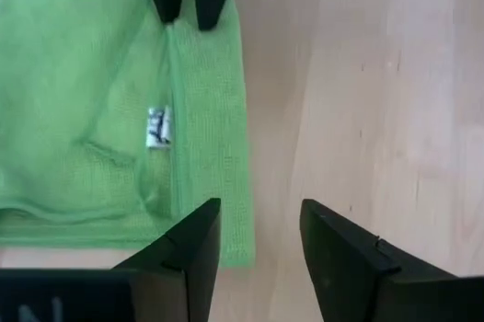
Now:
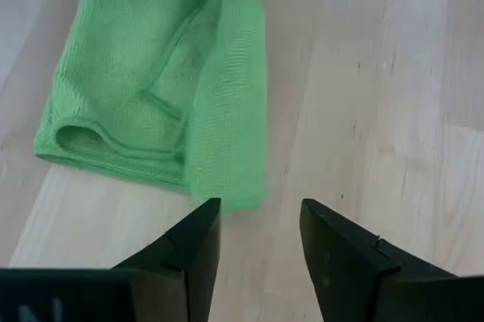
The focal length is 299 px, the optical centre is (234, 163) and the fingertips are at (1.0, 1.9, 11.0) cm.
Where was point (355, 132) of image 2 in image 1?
[362, 139]
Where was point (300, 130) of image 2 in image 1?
[302, 139]
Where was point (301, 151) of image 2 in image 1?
[304, 162]
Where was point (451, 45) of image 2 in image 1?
[462, 40]
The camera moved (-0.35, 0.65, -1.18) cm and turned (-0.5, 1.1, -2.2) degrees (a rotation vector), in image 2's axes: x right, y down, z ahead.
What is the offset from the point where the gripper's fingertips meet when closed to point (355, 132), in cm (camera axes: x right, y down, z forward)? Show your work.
Same point in image 1: (362, 139)
Lens distortion: small
Corrected for the turn = (362, 139) rotated by (0.5, -1.1, 2.2) degrees = (356, 141)
Disparity in y = 141 - 132 = 9 px, too small to triangulate
Depth by eye ≈ 19.4 cm
Right of the camera = (x - centre x) · depth / focal length = (355 - 234) · 19.4 / 299 = 7.9 cm
Down from the camera = (y - centre y) · depth / focal length = (132 - 163) · 19.4 / 299 = -2.0 cm
From the fingertips = (right, down, depth) - fingertips = (7.9, -2.0, 19.4) - (1.0, 1.9, 11.0) = (6.9, -3.9, 8.4) cm
Is that point where the fingertips would close? no
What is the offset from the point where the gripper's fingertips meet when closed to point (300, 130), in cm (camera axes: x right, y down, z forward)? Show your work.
Same point in image 1: (302, 139)
Lens distortion: small
Corrected for the turn = (302, 139) rotated by (0.5, -1.1, 2.2) degrees = (297, 139)
Disparity in y = 139 - 130 = 9 px, too small to triangulate
Depth by eye ≈ 19.2 cm
Right of the camera = (x - centre x) · depth / focal length = (300 - 234) · 19.2 / 299 = 4.2 cm
Down from the camera = (y - centre y) · depth / focal length = (130 - 163) · 19.2 / 299 = -2.1 cm
From the fingertips = (right, down, depth) - fingertips = (4.2, -2.1, 19.2) - (1.0, 1.9, 11.0) = (3.2, -4.0, 8.2) cm
Is that point where the fingertips would close? no
